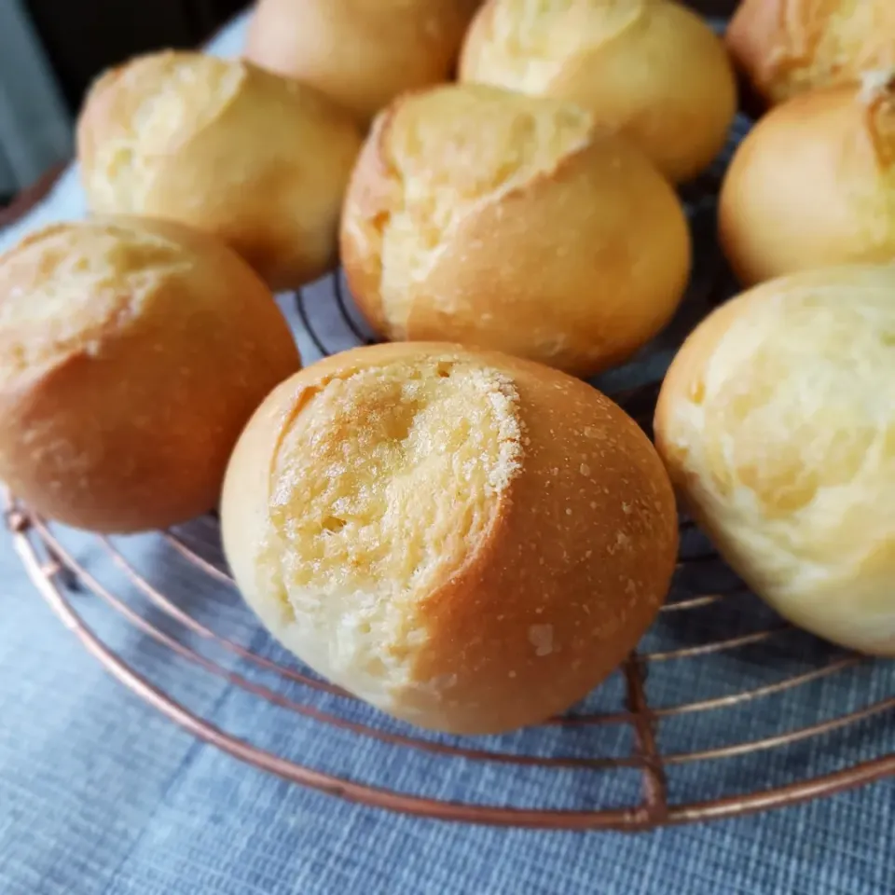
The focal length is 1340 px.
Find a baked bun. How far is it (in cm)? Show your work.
Location: (449, 530)
Endpoints: (229, 478), (666, 586)
Size in the image = √((666 − 229)² + (586 − 478)²) = 450 px
Real size ≈ 7.7 cm
Depth = focal length × real size / size in the image = 1340 × 7.7 / 450 = 22.9 cm
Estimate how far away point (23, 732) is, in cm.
27.9
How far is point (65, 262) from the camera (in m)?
0.27
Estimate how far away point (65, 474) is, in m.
0.26
